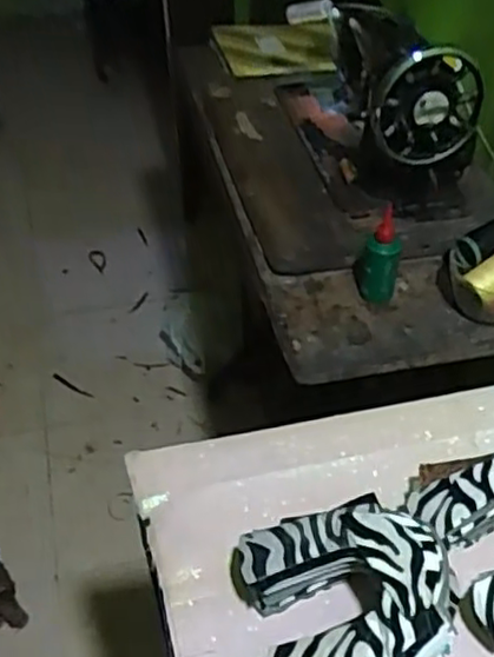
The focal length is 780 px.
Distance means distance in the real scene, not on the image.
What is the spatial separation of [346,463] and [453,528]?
5.16 inches

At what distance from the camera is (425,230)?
999 mm

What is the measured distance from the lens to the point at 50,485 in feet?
5.322

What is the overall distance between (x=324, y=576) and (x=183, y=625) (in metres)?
0.121

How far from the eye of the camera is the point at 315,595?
632 mm

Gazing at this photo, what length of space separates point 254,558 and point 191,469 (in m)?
0.145

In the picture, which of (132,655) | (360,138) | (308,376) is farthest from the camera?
(132,655)

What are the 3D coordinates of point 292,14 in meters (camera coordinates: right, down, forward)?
(0.067, -0.432, 1.150)

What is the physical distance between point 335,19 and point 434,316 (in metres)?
0.453

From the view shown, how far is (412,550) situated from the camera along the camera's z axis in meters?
0.571

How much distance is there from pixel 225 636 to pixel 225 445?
0.196 meters

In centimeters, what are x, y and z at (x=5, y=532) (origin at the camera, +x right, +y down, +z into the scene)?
(-47.2, 40.1, 152.9)

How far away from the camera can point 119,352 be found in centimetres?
194.6

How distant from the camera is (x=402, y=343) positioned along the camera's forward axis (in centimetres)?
88.1

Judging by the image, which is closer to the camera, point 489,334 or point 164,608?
point 164,608

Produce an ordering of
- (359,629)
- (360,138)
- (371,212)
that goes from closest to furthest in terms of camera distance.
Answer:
1. (359,629)
2. (371,212)
3. (360,138)

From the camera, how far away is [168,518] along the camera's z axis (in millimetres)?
698

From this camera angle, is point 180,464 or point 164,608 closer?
point 164,608

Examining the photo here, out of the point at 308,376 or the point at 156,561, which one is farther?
the point at 308,376

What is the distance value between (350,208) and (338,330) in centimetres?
20.4

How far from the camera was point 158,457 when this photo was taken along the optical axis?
2.426 ft

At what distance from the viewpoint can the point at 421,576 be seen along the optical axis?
55.6 cm

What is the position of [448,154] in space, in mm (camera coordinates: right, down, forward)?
(249, -211, 978)
